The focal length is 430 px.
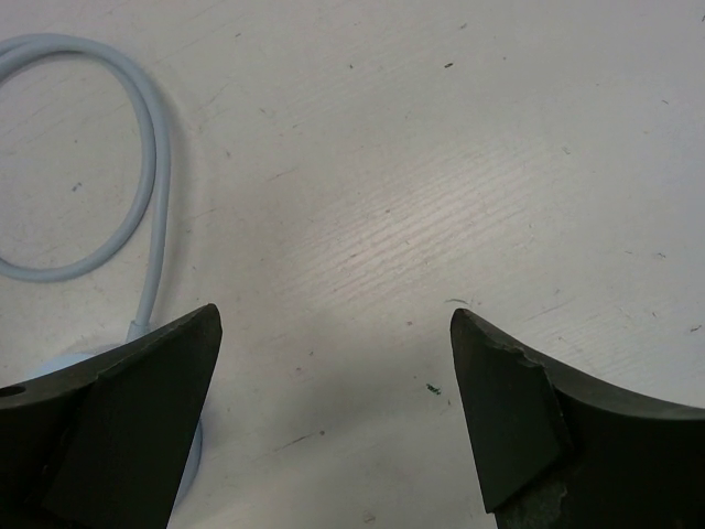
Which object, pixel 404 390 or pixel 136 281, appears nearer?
pixel 404 390

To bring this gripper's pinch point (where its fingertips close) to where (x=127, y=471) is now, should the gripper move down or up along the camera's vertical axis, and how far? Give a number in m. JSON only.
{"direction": "down", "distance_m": 0.025}

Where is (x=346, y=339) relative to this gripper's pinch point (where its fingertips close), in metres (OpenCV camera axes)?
(0.003, 0.019, 0.074)

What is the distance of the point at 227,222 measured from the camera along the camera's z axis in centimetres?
23.7

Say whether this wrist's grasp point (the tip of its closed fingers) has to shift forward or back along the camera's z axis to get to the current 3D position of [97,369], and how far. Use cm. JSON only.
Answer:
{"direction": "back", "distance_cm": 6.0}

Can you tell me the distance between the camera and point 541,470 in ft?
0.260

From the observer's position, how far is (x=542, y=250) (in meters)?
0.210

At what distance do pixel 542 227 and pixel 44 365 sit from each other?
28.4 centimetres

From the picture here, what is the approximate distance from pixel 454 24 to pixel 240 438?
245mm

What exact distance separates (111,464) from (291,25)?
0.233 m

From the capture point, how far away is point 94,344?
246 millimetres

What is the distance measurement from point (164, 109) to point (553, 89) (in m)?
0.211

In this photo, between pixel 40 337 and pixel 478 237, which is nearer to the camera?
pixel 478 237

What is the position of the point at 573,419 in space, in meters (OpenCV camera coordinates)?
(0.035, 0.024, 0.069)

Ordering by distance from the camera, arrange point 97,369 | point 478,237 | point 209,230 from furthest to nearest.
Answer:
point 209,230 → point 478,237 → point 97,369

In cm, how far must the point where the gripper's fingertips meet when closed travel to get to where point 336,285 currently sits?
7.7

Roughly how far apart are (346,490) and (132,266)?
170mm

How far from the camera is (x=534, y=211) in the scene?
212 mm

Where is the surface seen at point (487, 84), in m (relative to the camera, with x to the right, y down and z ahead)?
(0.069, -0.095, 0.219)

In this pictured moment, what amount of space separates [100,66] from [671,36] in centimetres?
30.9

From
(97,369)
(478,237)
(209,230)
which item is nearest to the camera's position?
(97,369)

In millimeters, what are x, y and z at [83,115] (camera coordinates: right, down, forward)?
(-162, -93, 255)

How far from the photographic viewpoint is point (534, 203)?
0.695 feet

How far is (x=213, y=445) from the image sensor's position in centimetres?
23.2

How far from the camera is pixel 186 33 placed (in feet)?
0.812

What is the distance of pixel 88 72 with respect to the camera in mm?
256
